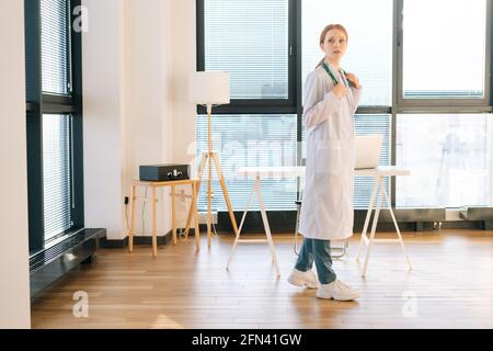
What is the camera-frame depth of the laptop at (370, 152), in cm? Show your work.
Edges: (369, 134), (369, 168)
Physical size parallel to the image plane ≈ 23.5 cm
Apparent size = 168 − 134 = 34 px
Focal length ≈ 730 px
Depth = focal length × physical size ÷ apparent size = 730 × 23.5 ÷ 34 = 504.6 cm
